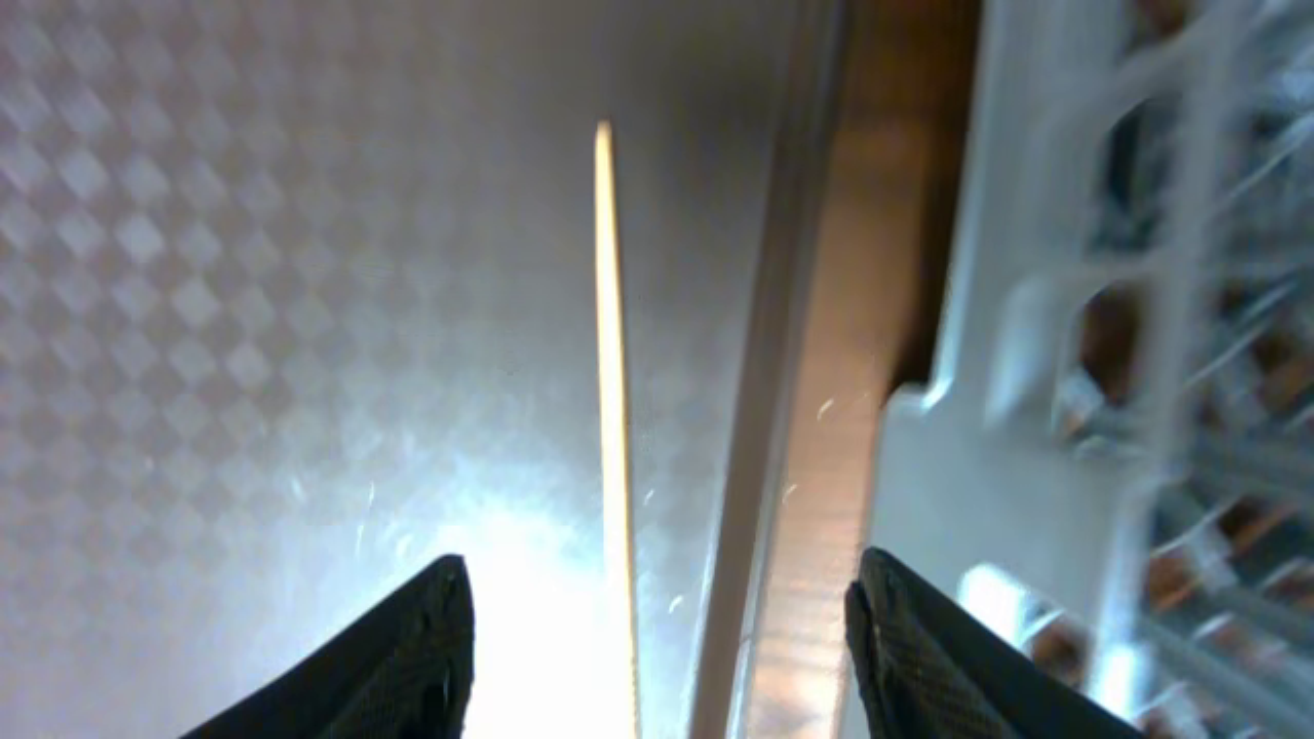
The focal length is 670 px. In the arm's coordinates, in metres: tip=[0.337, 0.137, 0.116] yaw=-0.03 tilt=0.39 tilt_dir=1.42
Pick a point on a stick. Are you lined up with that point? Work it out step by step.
Stick: at (619, 520)
Where the gripper would land: (634, 458)
Error right in the image ≈ -0.004 m
Error up in the image ≈ -0.021 m
Image right, in the arm's axes = (cos(yaw), sin(yaw)) = (cos(-0.03), sin(-0.03)) = (1.000, -0.030)
Image up, in the arm's axes = (-sin(yaw), cos(yaw)) = (0.030, 1.000)
Move = error right · image right + error up · image up = -0.004 · (1.000, -0.030) + (-0.021) · (0.030, 1.000) = (-0.005, -0.021) m
Target = tip + move = (0.337, 0.137) + (-0.005, -0.021) = (0.332, 0.116) m
Length of the move = √((-0.005)² + (-0.021)²) = 0.022 m
Lined up (within 0.02 m)? 0.022 ≥ 0.02, so no
